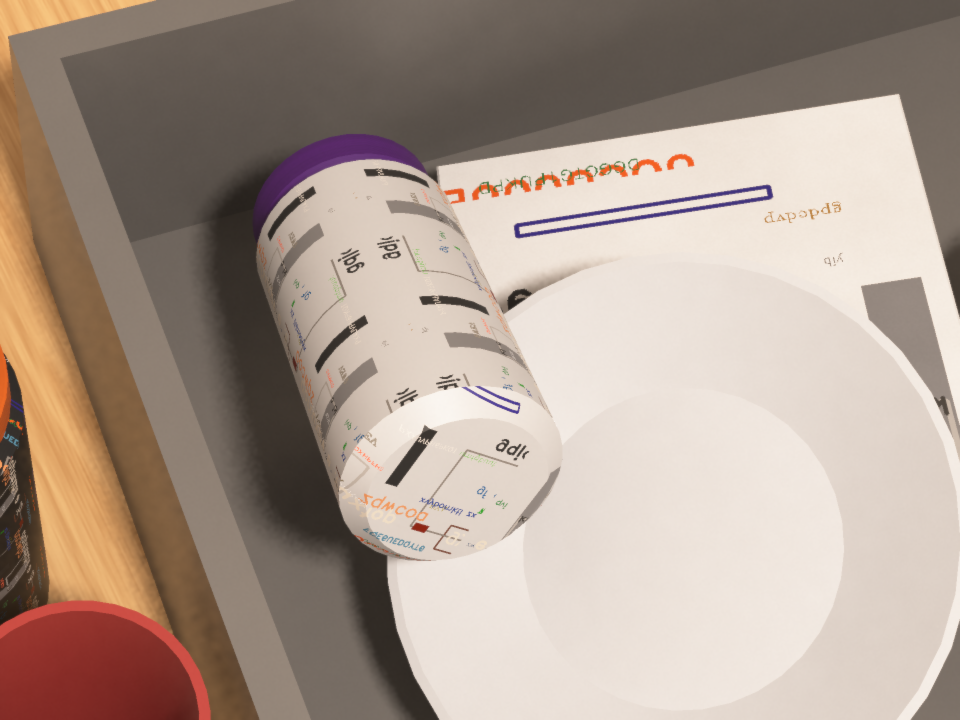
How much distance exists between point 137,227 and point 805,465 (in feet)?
0.851

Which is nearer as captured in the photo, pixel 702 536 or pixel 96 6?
pixel 702 536

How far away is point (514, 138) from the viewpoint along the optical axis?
2.646 feet

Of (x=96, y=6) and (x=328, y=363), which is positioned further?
(x=96, y=6)

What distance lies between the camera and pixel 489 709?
2.087ft

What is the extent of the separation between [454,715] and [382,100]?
22.8 cm

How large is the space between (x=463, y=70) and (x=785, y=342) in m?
0.176

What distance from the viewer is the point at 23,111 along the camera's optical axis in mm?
679

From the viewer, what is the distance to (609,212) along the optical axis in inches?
28.86

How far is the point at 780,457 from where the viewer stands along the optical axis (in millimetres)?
644

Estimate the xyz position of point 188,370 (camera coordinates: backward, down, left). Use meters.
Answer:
(-0.744, 0.004, 0.101)

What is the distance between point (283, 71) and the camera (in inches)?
27.99

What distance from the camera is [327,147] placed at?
65.4 cm

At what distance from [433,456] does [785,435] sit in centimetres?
12.8

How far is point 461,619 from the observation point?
648 mm

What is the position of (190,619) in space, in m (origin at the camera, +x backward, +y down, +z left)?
(-0.646, 0.078, 0.087)

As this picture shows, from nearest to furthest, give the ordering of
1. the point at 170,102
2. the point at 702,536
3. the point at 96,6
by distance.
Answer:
the point at 702,536, the point at 170,102, the point at 96,6
